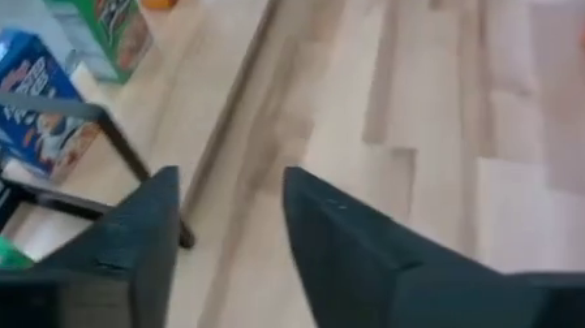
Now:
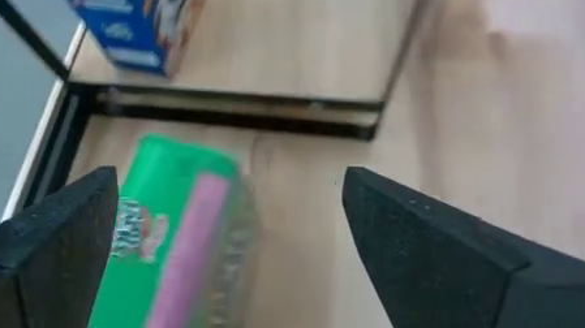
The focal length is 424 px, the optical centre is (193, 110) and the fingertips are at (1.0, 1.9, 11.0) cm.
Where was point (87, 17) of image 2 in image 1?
out of view
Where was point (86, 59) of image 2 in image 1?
[11, 165]
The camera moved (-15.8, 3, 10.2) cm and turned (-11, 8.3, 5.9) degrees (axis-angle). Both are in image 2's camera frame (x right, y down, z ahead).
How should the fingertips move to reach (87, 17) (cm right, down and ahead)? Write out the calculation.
Same point in image 1: out of view, so can't triangulate
Depth by eye ≈ 22.7 cm
Right of the camera = (x - centre x) * depth / focal length = (87 - 193) * 22.7 / 424 = -5.7 cm
Down from the camera = (y - centre y) * depth / focal length = (17 - 110) * 22.7 / 424 = -5.0 cm
Offset = (right, down, depth) - fingertips = (-5.7, -5.0, 22.7) - (1.0, 1.9, 11.0) = (-6.7, -6.9, 11.7) cm
Is that point where the fingertips would close? no
